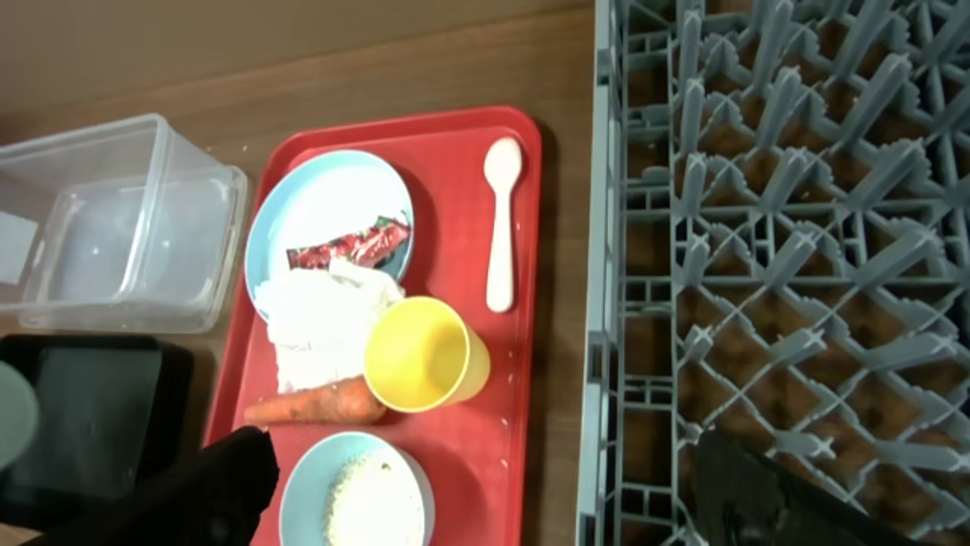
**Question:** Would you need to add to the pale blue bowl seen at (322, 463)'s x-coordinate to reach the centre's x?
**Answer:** yes

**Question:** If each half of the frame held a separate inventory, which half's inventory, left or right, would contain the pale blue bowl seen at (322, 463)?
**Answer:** left

